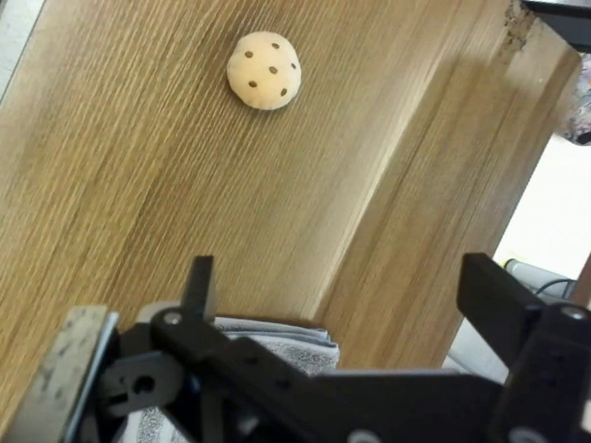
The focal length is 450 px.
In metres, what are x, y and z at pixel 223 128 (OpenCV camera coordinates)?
(-0.054, -0.070, 0.336)

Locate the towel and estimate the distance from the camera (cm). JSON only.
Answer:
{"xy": [294, 351], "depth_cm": 39.4}

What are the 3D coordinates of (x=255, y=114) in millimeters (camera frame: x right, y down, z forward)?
(-31, -82, 345)

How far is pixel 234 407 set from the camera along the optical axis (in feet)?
0.294

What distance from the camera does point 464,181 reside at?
1.456 ft

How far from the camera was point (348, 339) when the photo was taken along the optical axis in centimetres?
42.5

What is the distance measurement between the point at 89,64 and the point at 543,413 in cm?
30.9

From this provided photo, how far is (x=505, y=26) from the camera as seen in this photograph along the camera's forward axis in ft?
1.394

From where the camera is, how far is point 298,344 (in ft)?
1.296

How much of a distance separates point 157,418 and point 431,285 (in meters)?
0.280

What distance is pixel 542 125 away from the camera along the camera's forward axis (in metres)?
0.470

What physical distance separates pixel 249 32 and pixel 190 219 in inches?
5.72

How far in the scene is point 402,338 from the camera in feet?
1.486

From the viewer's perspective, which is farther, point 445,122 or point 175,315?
point 445,122

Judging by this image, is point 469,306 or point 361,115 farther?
point 361,115

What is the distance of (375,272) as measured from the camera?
42.3cm

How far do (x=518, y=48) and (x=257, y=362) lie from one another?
44.9 cm
